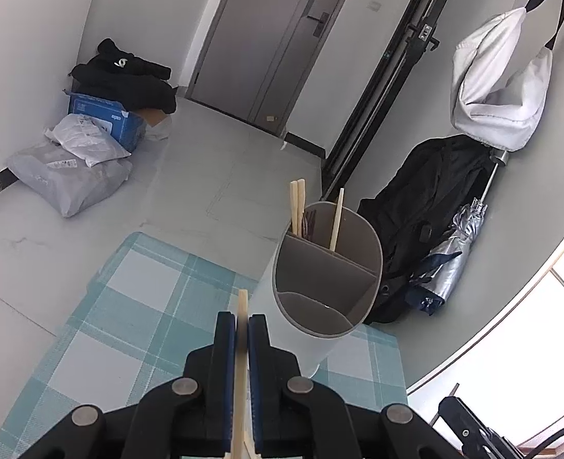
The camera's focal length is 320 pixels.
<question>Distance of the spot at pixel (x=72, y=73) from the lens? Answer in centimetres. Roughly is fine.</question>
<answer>~94 centimetres</answer>
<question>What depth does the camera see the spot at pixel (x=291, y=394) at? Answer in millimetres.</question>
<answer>~72 millimetres</answer>
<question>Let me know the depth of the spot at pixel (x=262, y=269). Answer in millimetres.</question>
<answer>~1171 millimetres</answer>
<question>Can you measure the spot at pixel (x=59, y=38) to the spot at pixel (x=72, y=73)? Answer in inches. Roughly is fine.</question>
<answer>~7 inches</answer>
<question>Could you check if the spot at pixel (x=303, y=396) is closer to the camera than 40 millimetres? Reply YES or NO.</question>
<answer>NO</answer>
